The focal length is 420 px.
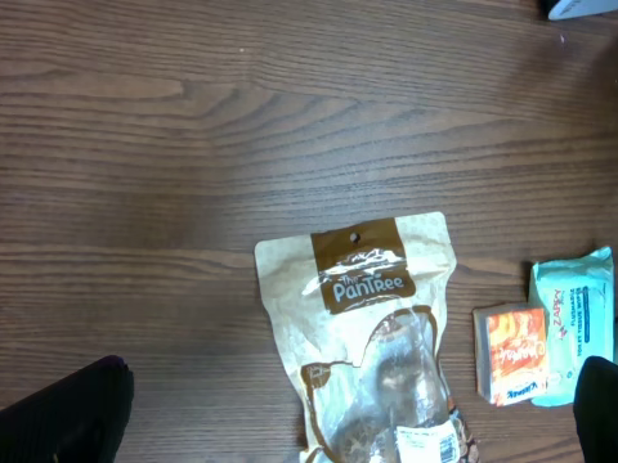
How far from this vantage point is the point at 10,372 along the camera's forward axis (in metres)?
0.308

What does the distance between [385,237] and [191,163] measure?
0.155m

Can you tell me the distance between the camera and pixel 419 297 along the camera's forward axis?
30.7cm

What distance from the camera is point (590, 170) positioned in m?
0.350

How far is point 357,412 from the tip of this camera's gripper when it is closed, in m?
0.253

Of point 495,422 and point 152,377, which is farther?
point 495,422

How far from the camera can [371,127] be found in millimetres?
327

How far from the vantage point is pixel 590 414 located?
7.7 centimetres

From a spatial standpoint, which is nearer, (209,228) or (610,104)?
(209,228)

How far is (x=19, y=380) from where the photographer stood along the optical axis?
30.9cm

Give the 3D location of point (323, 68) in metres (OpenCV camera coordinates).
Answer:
(0.012, -0.125, 0.322)

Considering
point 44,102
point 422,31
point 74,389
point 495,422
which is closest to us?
point 74,389

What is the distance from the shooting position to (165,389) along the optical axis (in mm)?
320

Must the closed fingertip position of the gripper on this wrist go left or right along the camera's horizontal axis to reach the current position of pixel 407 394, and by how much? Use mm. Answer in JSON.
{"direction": "right", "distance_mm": 68}

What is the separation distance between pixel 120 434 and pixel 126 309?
0.236 metres

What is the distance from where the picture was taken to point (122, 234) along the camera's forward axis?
1.022ft

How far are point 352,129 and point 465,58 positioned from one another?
114 mm

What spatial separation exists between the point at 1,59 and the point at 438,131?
0.316m

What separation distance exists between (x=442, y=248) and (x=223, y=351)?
187 millimetres

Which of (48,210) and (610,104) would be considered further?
(610,104)

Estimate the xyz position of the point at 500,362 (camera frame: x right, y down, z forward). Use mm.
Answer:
(153, 104, 320)

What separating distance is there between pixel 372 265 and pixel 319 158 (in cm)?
9.1

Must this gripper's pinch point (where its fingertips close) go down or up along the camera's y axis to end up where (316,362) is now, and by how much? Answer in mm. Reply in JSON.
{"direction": "down", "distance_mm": 65}

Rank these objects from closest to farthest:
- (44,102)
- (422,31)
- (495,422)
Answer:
1. (44,102)
2. (422,31)
3. (495,422)

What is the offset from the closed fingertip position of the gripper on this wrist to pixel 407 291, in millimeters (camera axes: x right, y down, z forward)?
(66, 11, 211)

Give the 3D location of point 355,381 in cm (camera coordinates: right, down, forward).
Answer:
(3.7, 11.6, 32.0)

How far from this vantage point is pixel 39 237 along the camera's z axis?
30.6 centimetres
